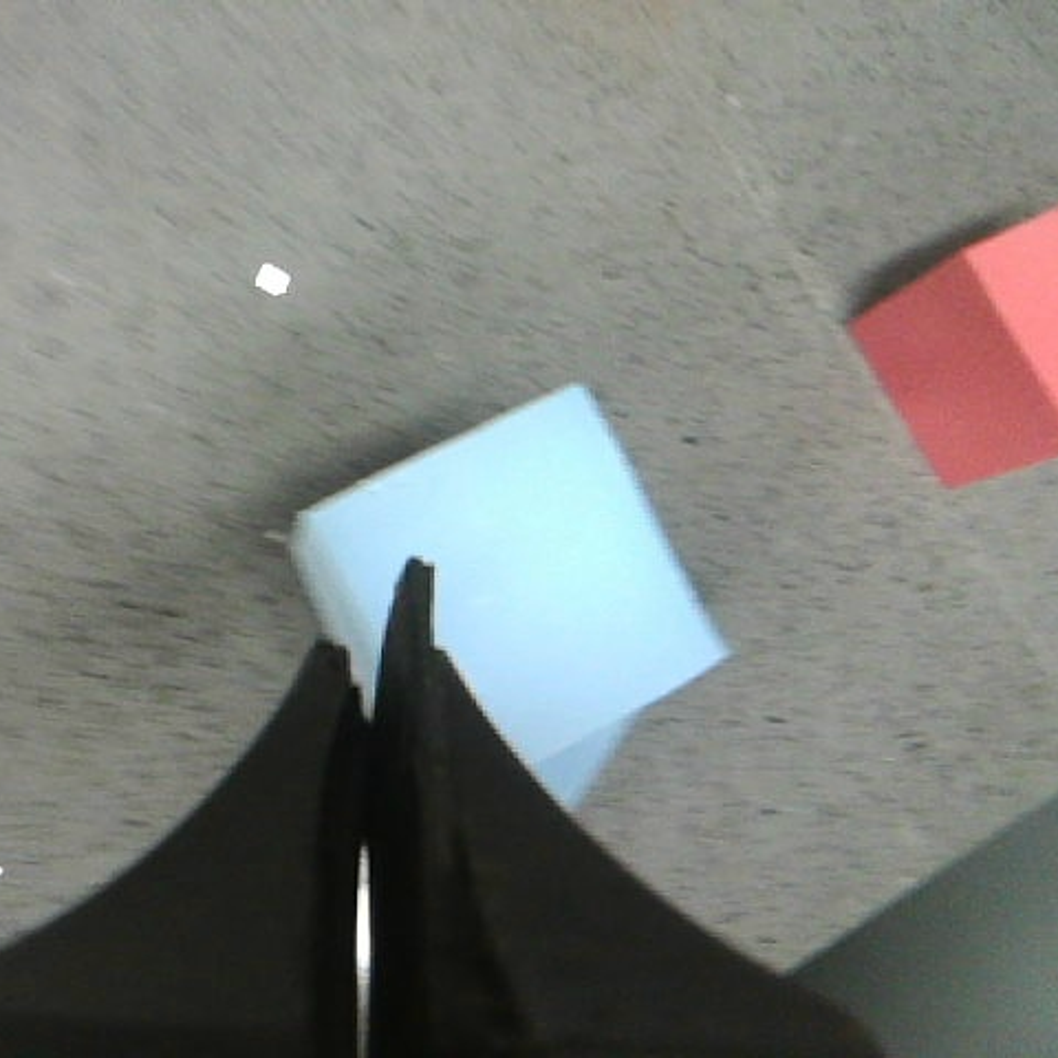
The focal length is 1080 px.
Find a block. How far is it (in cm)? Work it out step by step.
Position in the image: (977, 351)
Edge pixels: (965, 250), (1057, 455)
Size in pixels = sqrt((1057 - 965)^2 + (455 - 250)^2) = 225 px
True size: about 6.0 cm
Distance from the camera = focal length * true size / size in pixels = 1080 * 6.0 / 225 = 28.8 cm
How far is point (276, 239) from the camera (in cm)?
33.4
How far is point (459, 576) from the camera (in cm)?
19.8
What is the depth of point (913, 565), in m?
0.335
